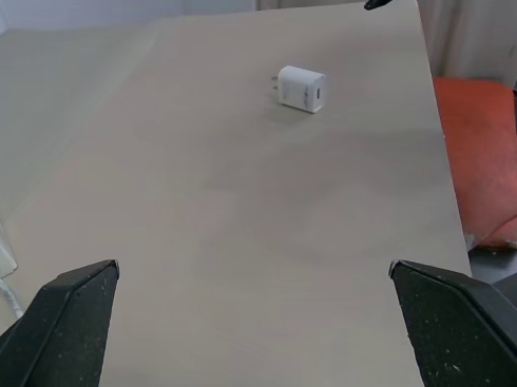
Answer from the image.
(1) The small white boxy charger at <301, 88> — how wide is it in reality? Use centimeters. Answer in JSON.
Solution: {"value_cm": 5.2}
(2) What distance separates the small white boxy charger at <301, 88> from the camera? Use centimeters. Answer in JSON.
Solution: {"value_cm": 42.1}
